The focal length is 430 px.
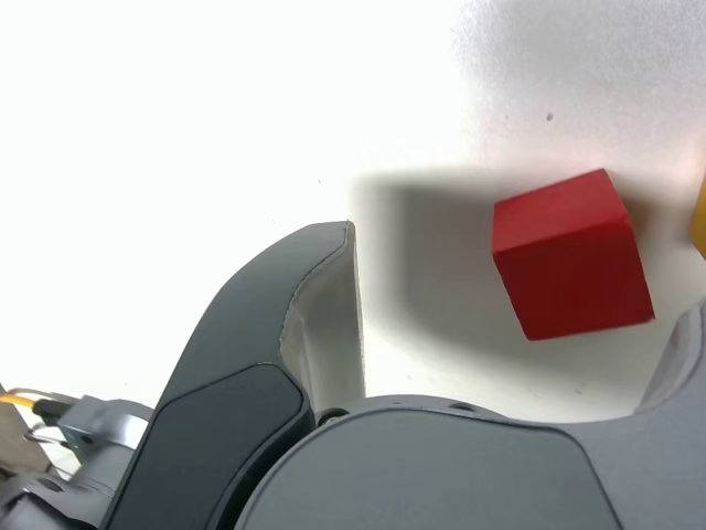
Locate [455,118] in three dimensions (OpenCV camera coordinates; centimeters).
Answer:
(3.9, -5.4, 15.8)

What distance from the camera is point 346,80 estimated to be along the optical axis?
163 mm

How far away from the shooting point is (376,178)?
0.591 feet

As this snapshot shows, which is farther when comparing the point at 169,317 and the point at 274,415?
the point at 169,317

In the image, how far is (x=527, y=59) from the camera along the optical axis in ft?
0.465

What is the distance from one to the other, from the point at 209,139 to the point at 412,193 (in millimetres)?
95

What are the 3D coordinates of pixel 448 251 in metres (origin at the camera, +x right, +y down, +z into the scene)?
(0.043, -0.006, 0.188)

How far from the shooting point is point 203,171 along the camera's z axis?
20.4 centimetres

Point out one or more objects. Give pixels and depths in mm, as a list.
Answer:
- red cube [570,254]: 132 mm

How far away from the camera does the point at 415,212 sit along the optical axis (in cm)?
18.3

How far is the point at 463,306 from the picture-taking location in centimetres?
20.1

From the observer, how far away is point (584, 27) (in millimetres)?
133

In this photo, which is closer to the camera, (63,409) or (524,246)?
(524,246)

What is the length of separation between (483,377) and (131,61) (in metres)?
0.222

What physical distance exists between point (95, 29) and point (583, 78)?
0.636 feet

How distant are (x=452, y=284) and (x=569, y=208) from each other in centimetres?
6.8

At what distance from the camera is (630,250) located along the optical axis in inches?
4.97

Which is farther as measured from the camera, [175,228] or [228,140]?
[175,228]
